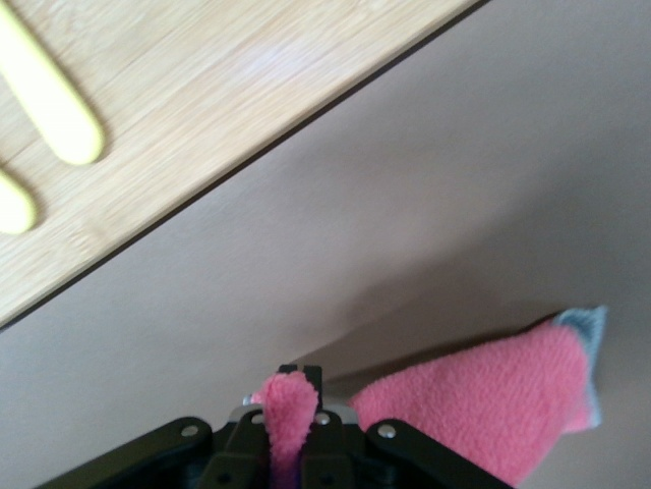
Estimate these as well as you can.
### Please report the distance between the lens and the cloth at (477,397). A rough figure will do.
approx. 16 centimetres

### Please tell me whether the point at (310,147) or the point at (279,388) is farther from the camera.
the point at (310,147)

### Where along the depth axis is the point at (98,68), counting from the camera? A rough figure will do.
approx. 16 centimetres

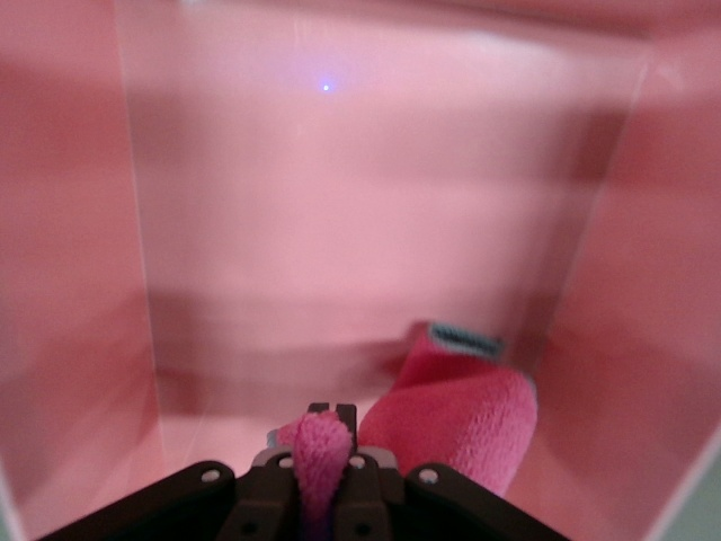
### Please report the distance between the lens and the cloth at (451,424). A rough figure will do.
approx. 16 centimetres

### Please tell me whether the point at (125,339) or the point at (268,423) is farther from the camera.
the point at (268,423)

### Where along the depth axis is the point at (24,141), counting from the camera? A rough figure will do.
approx. 13 centimetres

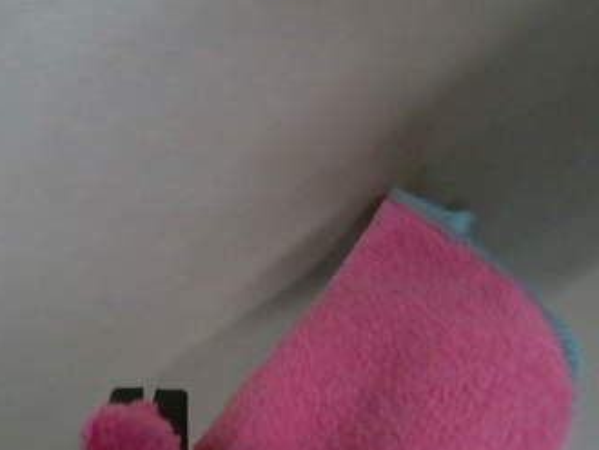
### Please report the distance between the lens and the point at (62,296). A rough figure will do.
approx. 28 centimetres

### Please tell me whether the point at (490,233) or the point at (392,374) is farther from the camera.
the point at (490,233)

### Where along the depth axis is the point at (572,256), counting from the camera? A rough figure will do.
approx. 27 centimetres

